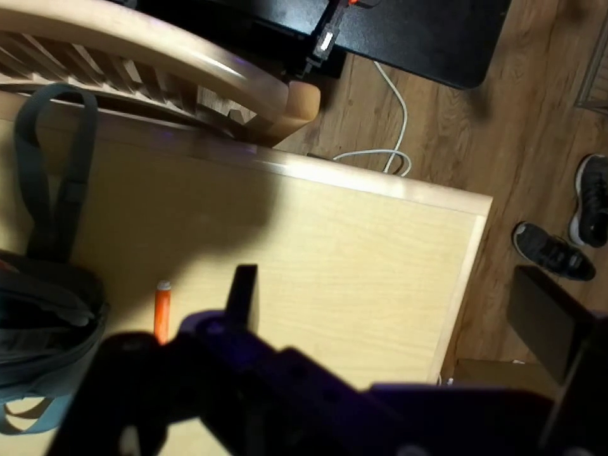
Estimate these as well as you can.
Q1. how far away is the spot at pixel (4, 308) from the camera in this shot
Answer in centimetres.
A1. 44.7 centimetres.

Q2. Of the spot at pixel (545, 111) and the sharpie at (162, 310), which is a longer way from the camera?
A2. The spot at pixel (545, 111) is the farther one.

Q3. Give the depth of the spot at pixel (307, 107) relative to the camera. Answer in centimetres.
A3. The depth is 42.7 centimetres.

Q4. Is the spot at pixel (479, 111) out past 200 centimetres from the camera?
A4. no

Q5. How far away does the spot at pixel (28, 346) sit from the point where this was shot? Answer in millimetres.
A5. Close to 426 millimetres.

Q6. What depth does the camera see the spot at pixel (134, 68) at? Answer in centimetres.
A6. About 46.7 centimetres from the camera.

